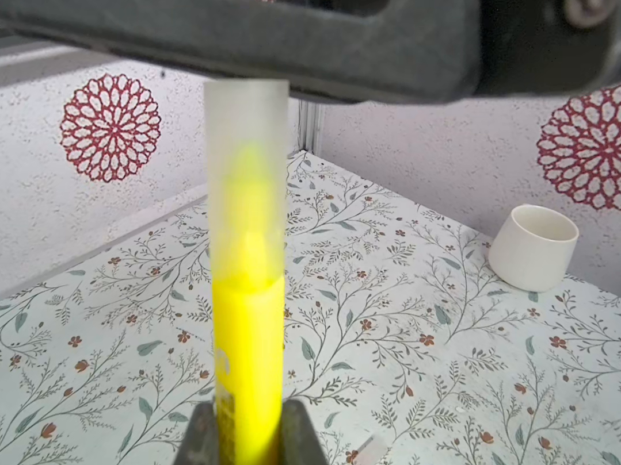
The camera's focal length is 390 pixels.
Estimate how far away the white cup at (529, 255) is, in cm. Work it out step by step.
Actual size ≈ 11.5 cm
Edges: (516, 287), (549, 209)
Size in the image = √((549 − 516)² + (287 − 209)²) = 85 px
Depth = focal length × actual size ÷ size in the image = 390 × 11.5 ÷ 85 = 52.8 cm
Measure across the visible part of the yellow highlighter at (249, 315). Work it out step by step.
Actual size ≈ 1.4 cm
Edges: (213, 315), (282, 315)
Size in the image = 282 − 213 = 69 px
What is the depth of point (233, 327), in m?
0.077
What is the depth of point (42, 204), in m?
0.603
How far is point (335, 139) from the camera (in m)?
0.918
